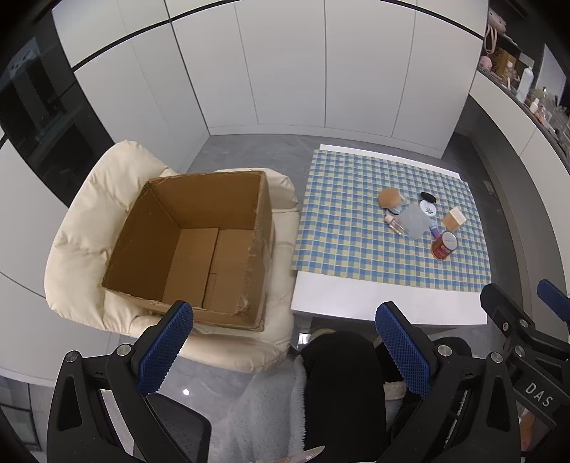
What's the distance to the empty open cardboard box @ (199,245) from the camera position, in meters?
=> That's 0.582 metres.
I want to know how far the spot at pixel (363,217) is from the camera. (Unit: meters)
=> Depth: 0.544 metres.
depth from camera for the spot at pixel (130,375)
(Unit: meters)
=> Roughly 0.050 metres.
